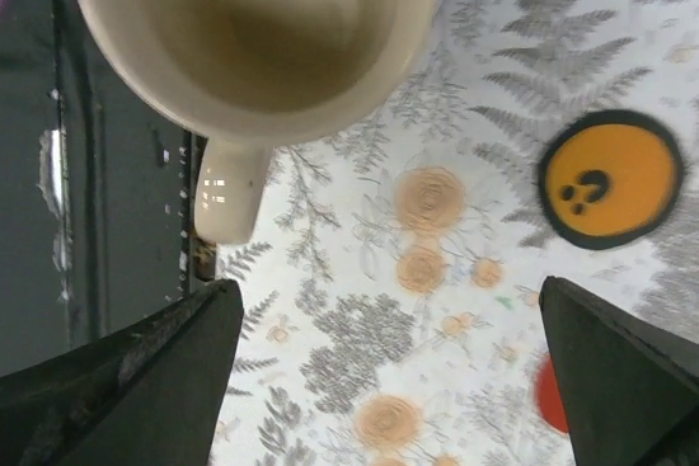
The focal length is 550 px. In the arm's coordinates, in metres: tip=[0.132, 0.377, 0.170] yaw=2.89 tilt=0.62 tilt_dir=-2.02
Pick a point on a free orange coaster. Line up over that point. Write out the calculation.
Free orange coaster: pixel (609, 182)
Spot straight below the gripper: (353, 179)
Offset right in the image ≈ 0.148 m
Offset up in the image ≈ -0.006 m
Image right, in the arm's axes = (cos(yaw), sin(yaw)) = (cos(2.89), sin(2.89)) = (-0.969, 0.249)
Image up, in the arm's axes = (-sin(yaw), cos(yaw)) = (-0.249, -0.969)
Move = offset right · image right + offset up · image up = 0.148 · (-0.969, 0.249) + (-0.006) · (-0.249, -0.969) = (-0.142, 0.043) m
Goal = tip + move = (0.132, 0.377) + (-0.142, 0.043) = (-0.010, 0.420) m
Length of the move = √((-0.142)² + 0.043²) = 0.148 m
Lined up before the move (within 0.02 m)? 0.148 ≥ 0.02, so no
